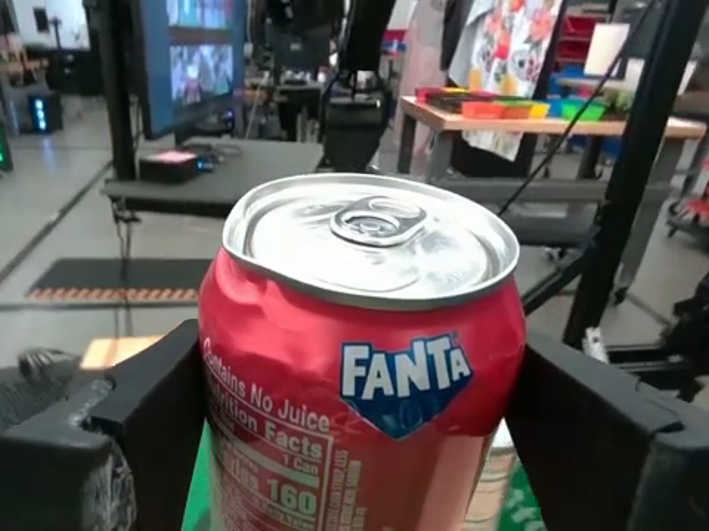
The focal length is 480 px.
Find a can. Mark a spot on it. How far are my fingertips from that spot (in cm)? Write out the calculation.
Where the fingertips would meet: at (352, 353), depth ~ 11.0 cm
Can: at (361, 314), depth ~ 7.2 cm
Forward = object depth - fingertip depth = 7.2 - 11.0 = -3.8 cm
Right of the fingertips ~ -0.2 cm
Down from the fingertips ~ -1.2 cm
Straight-line distance = sqrt(forward**2 + right**2 + down**2) = sqrt((-3.8)**2 + (-0.2)**2 + (-1.2)**2) = 4.0 cm
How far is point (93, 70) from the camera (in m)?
5.388
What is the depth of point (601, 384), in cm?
7.5
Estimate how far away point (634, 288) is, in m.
2.866
